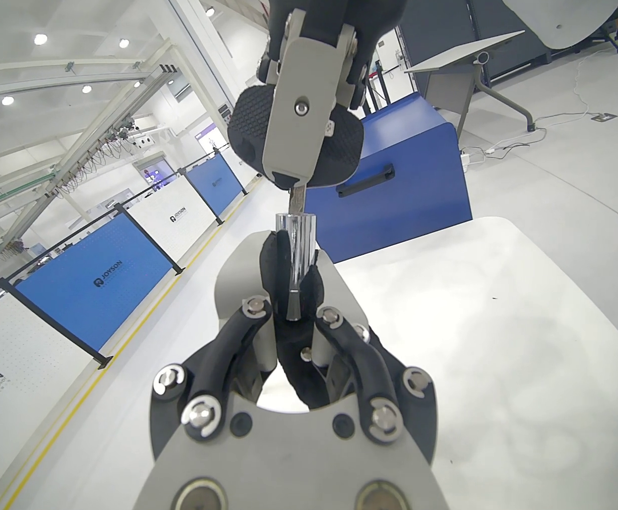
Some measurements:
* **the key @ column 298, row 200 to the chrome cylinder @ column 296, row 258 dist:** 0.03 m
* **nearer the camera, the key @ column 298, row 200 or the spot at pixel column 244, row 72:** the key @ column 298, row 200
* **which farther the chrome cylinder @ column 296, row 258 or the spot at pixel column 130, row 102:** the spot at pixel column 130, row 102
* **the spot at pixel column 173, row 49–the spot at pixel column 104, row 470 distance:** 5.91 m
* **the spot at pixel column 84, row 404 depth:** 1.90 m
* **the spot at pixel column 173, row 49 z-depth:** 4.02 m
